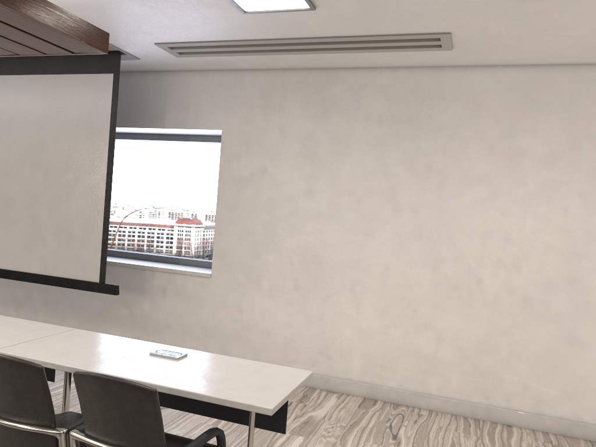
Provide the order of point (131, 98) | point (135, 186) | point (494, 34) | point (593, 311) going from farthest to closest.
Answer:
point (135, 186) → point (131, 98) → point (593, 311) → point (494, 34)

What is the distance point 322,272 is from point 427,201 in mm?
1138

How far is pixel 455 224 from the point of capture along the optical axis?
436 cm

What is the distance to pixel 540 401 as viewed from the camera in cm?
415

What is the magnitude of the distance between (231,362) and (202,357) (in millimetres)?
169

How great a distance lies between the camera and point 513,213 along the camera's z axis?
4.22 meters

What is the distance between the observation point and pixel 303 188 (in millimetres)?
4798

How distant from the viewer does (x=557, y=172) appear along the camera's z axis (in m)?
4.12

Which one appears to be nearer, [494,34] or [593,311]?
[494,34]

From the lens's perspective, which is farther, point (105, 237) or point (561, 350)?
point (105, 237)

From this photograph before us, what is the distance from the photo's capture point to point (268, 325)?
491 centimetres

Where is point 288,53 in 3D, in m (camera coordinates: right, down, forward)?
(-0.08, -1.43, 4.35)

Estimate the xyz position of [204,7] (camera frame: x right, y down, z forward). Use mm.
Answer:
(-635, -1467, 3507)

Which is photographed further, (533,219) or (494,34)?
(533,219)

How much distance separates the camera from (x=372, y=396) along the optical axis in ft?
14.9

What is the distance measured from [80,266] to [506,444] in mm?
3918

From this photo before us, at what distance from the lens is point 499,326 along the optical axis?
4.25 m

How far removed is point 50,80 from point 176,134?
4.30 feet

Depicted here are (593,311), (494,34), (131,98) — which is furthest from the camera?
(131,98)

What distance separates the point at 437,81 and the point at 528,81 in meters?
0.72

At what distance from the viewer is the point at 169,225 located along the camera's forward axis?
5749mm

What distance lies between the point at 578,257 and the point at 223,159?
3229mm

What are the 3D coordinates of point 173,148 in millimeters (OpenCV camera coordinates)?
(-1387, -833, 5733)
